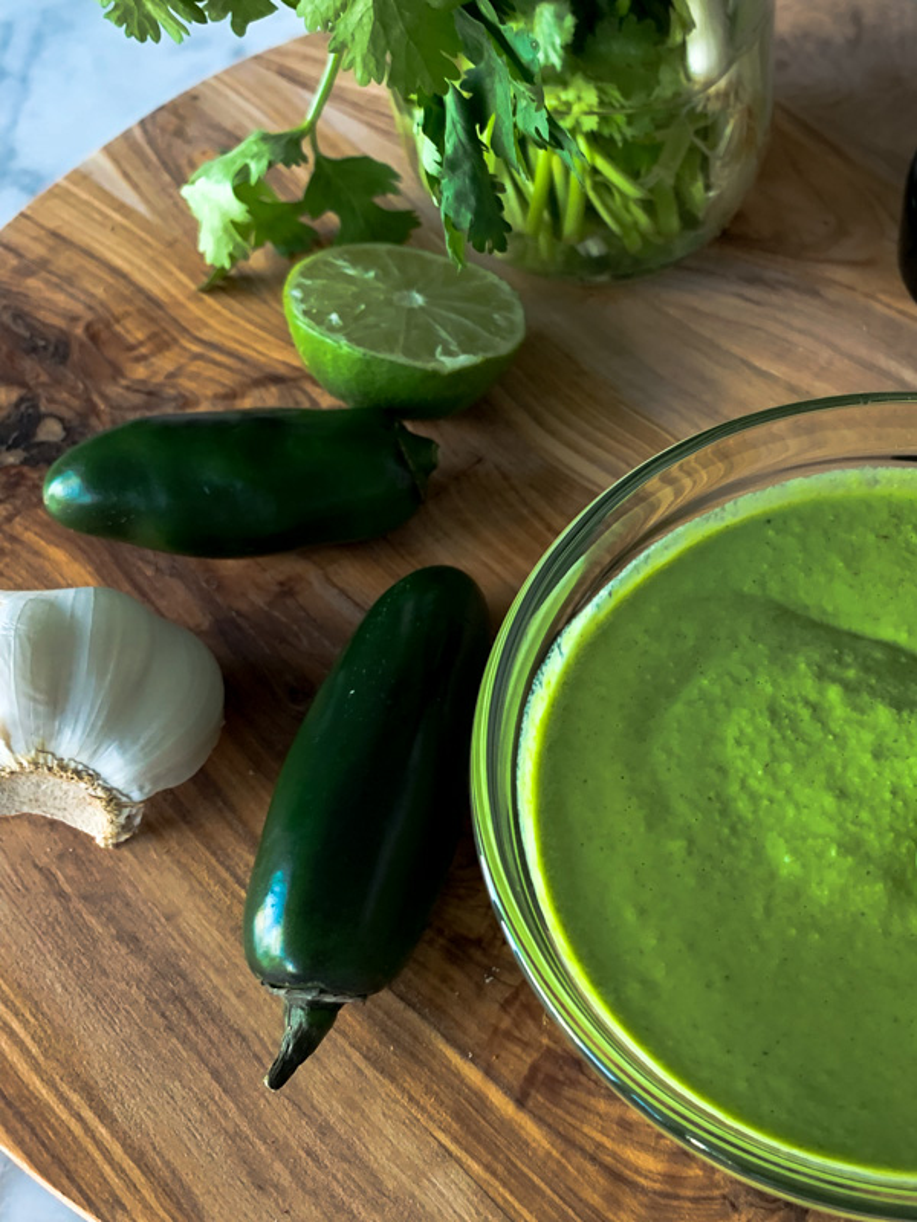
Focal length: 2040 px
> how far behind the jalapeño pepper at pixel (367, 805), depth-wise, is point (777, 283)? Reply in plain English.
The distance from the camera to point (777, 283) exceeds that to the jalapeño pepper at pixel (367, 805) by 7.0 cm.
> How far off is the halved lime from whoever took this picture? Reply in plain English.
The camera sees the halved lime at a depth of 43.4 cm.
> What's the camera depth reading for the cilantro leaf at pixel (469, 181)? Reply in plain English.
In camera coordinates, the cilantro leaf at pixel (469, 181) has a depth of 40.5 cm.
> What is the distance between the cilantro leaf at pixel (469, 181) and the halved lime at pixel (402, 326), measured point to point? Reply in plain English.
In the real scene, the cilantro leaf at pixel (469, 181) and the halved lime at pixel (402, 326) are separated by 4.1 cm, point to point.
